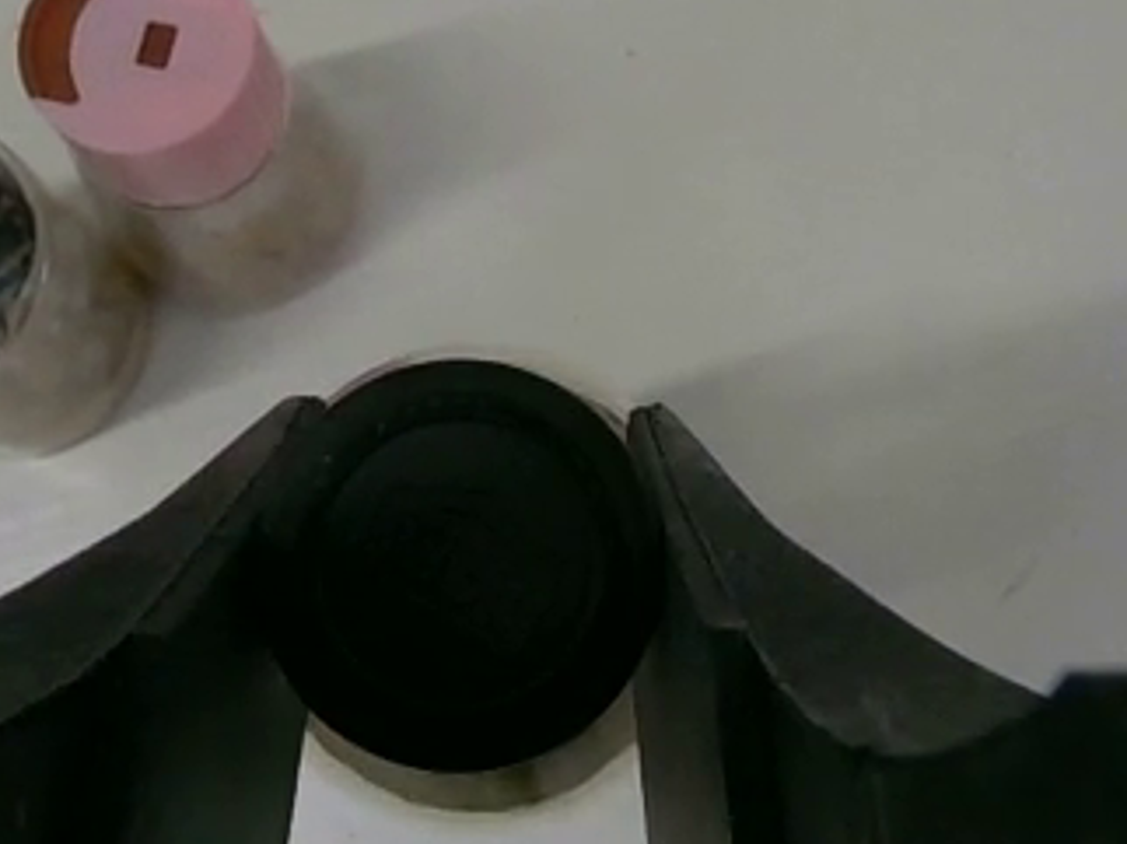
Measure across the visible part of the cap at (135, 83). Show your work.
Real size ~ 4.3 cm
Endpoints: (60, 134), (249, 8)
Size in pixels = sqrt((249 - 60)**2 + (134 - 8)**2) = 227 px
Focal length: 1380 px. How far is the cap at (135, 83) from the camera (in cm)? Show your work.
Depth = focal length * real size / size in pixels = 1380 * 4.3 / 227 = 26.1 cm
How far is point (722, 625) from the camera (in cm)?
8.6
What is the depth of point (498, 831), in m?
0.330
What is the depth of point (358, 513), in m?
0.109
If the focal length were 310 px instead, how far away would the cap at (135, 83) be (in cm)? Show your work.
Depth = focal length * real size / size in pixels = 310 * 4.3 / 227 = 5.9 cm
